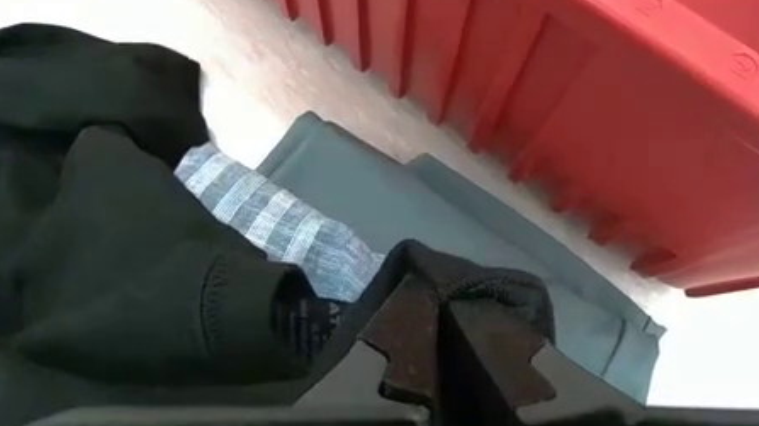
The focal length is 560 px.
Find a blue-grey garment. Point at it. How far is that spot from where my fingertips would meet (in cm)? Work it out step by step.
Where the fingertips would meet: pixel (436, 296), depth: about 10.9 cm
Blue-grey garment: pixel (340, 175), depth: about 33.9 cm
Forward = object depth - fingertip depth = 33.9 - 10.9 = 23.0 cm
Right of the fingertips: about -3.7 cm
Down from the fingertips: about -3.5 cm
Distance = sqrt(forward^2 + right^2 + down^2) = sqrt(23.0^2 + (-3.7)^2 + (-3.5)^2) = 23.6 cm
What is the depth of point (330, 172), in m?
0.34
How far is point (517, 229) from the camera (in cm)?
35.0
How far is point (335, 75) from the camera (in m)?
0.40
